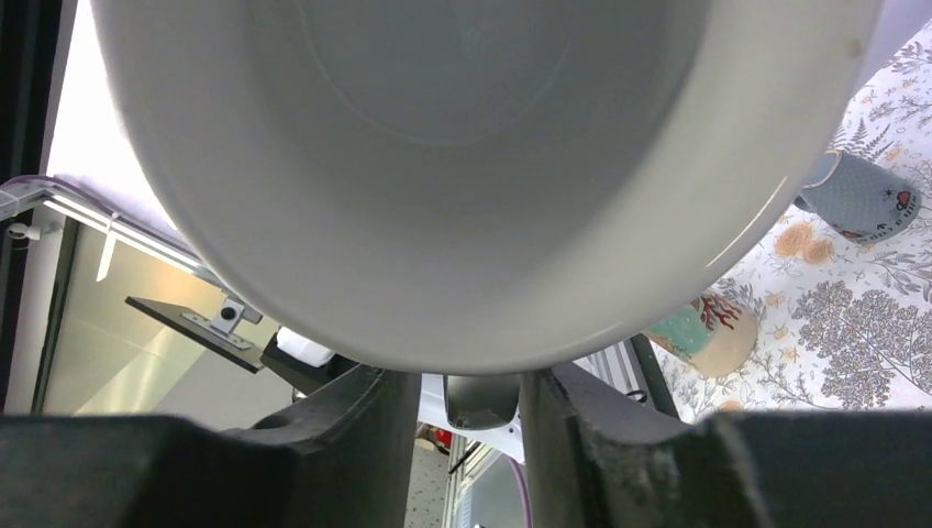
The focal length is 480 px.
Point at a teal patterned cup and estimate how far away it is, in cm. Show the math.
Pixel: (707, 334)
Edges: (685, 361), (725, 299)
Size in pixels = √((725 − 685)² + (361 − 299)²) = 74 px
True size ≈ 8.2 cm
Distance from the camera = focal length × true size / size in pixels = 480 × 8.2 / 74 = 53.2 cm
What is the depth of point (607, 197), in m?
0.107
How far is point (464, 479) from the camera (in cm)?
102.1
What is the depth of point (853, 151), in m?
0.531
